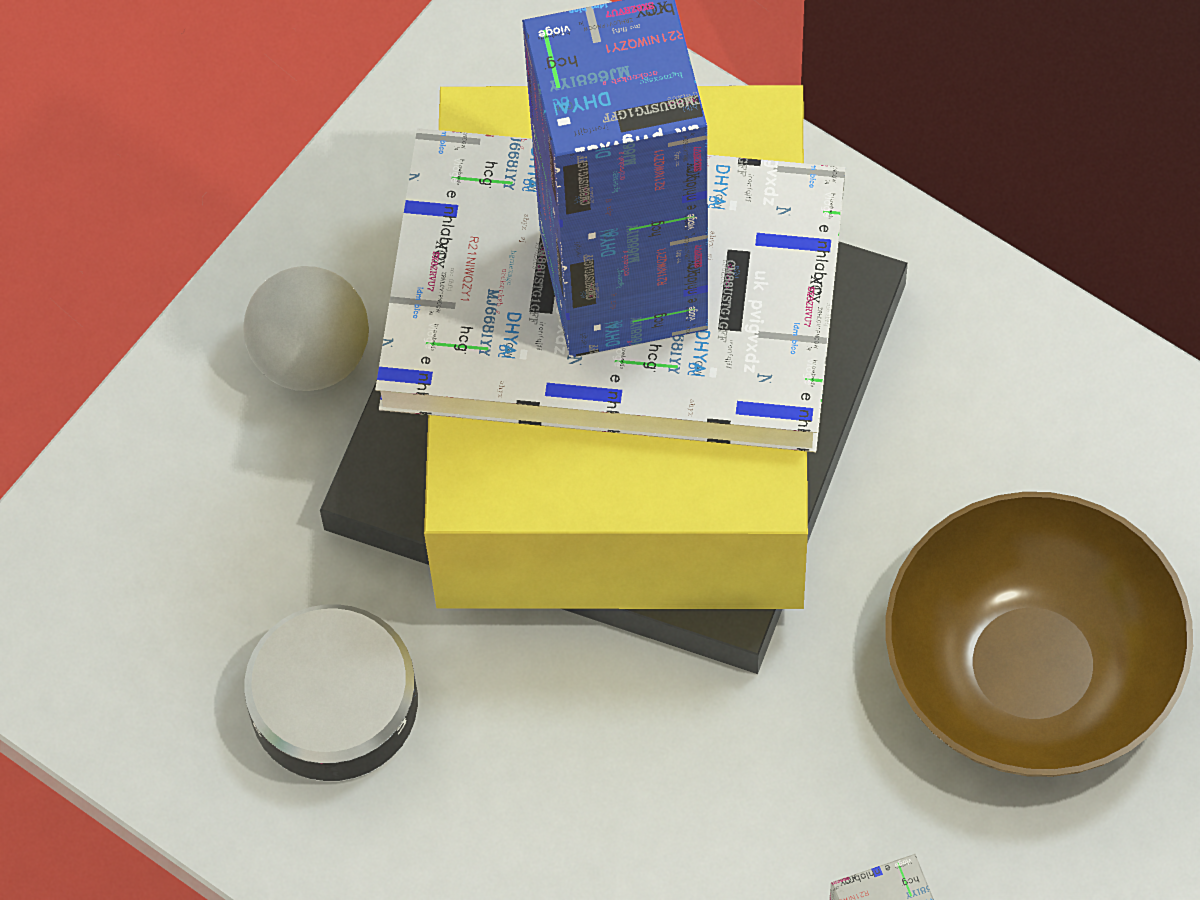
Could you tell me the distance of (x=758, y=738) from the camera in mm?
1975

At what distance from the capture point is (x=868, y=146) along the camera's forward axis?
2892mm

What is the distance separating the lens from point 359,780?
1971 mm

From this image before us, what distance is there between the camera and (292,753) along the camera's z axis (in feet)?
6.38

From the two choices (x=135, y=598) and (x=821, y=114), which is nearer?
(x=135, y=598)

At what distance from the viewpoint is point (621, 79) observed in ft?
5.72

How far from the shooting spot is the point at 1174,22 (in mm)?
2490

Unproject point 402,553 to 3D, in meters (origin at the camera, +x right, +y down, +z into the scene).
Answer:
(-0.101, 0.053, 2.019)

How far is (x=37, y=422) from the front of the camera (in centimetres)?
295.7

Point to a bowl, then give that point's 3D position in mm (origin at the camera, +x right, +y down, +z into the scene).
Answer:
(1039,633), at (223, 93, 1991)

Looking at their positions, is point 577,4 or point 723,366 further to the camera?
point 577,4

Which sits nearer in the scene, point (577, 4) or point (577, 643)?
point (577, 643)

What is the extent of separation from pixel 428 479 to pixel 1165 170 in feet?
2.93

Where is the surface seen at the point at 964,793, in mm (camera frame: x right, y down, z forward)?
(182, 171, 1960)

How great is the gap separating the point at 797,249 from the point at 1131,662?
0.888 feet

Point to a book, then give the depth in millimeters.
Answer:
(510, 332), 1915 millimeters

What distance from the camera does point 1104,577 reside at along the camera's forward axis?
1.99 m

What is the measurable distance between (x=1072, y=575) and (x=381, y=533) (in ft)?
1.16

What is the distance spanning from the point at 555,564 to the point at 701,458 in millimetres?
90
